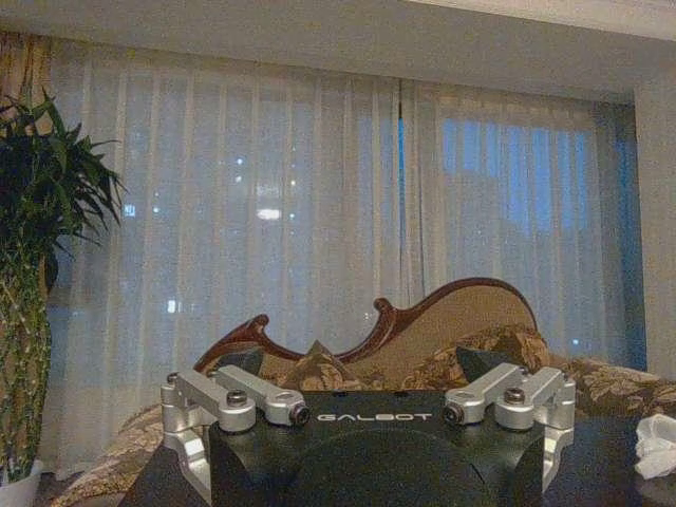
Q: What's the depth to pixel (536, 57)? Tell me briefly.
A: Depth: 7.3 ft.
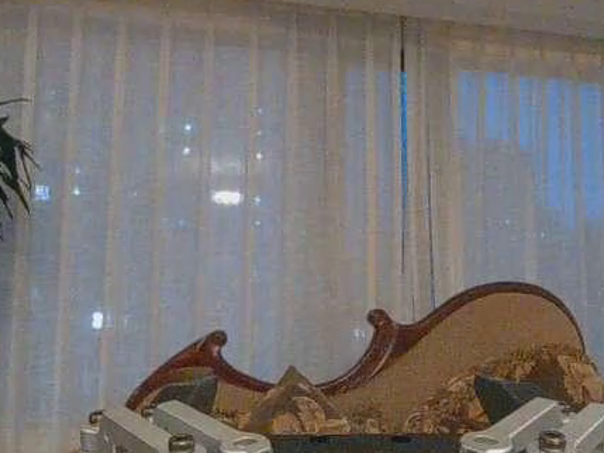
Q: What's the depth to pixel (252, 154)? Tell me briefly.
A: Depth: 8.6 ft.
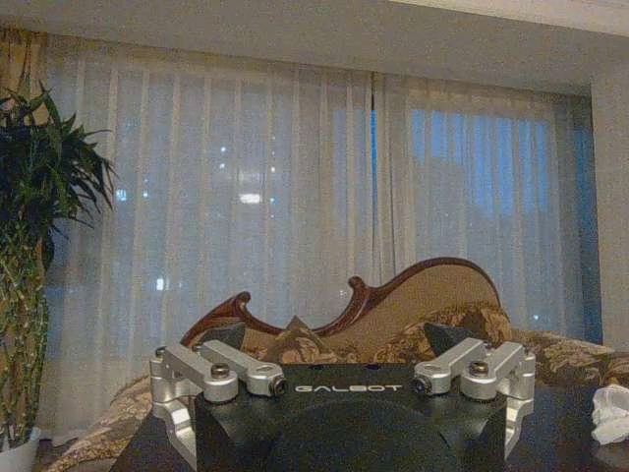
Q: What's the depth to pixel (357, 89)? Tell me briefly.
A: Depth: 8.9 ft.
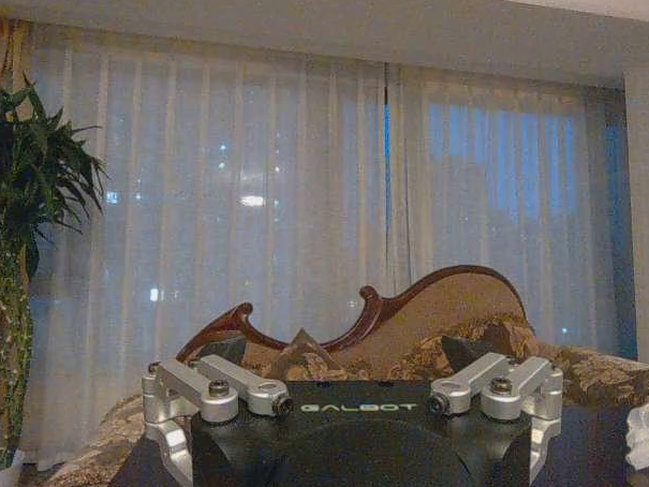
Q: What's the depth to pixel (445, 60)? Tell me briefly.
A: Depth: 8.2 ft.
